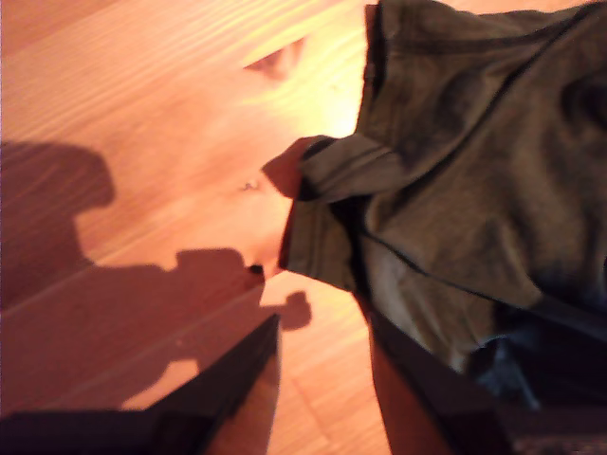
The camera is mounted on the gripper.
Question: The point at [576, 25] — depth, in cm?
Answer: 21.0 centimetres

Question: Distance of the point at [551, 384] relative to the point at [121, 227], in cm?
Answer: 24.5 centimetres

Question: Depth to the underwear located at [455, 190], please. [cm]
Answer: 21.9 centimetres

Question: please estimate depth for the point at [451, 158]
[cm]
Answer: 21.6 centimetres

Question: Estimate the distance between the camera and the point at [275, 127]. [cm]
Answer: 20.2 centimetres

Question: closest to cam between the point at [551, 384] and the point at [121, 227]?
Answer: the point at [121, 227]

Question: Compute the depth of the point at [308, 431] in camera coordinates. [cm]
Answer: 22.6 centimetres

